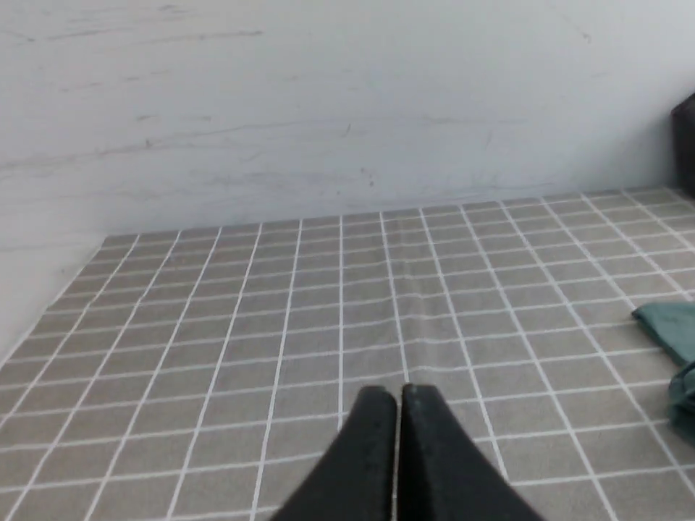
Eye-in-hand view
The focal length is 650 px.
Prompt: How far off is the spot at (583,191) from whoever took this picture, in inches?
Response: The spot at (583,191) is at a depth of 31.0 in.

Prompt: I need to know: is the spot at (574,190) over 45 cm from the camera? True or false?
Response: True

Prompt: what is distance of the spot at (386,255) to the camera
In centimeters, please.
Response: The spot at (386,255) sits 67.3 cm from the camera.

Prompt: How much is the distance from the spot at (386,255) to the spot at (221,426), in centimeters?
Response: The spot at (386,255) and the spot at (221,426) sit about 28.6 cm from each other.

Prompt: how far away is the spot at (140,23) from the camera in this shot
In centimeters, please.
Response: From where the picture was taken, the spot at (140,23) is about 71.4 cm away.

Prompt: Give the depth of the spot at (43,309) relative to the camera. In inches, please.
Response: Seen from the camera, the spot at (43,309) lies at a depth of 25.2 in.

